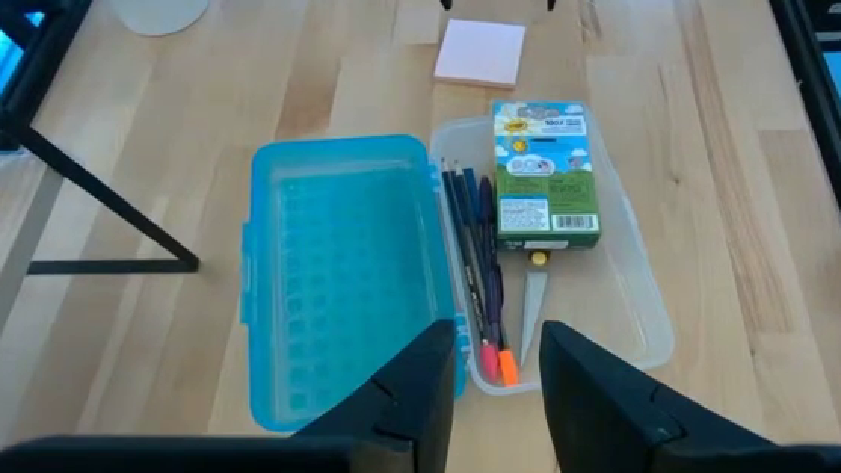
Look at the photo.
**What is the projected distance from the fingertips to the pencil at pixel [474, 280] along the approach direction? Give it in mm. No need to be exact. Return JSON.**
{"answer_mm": 236}

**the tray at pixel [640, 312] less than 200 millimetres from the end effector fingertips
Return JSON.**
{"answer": false}

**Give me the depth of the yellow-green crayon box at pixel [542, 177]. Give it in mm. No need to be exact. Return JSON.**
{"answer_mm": 358}

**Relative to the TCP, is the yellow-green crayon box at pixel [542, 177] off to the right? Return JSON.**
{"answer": true}

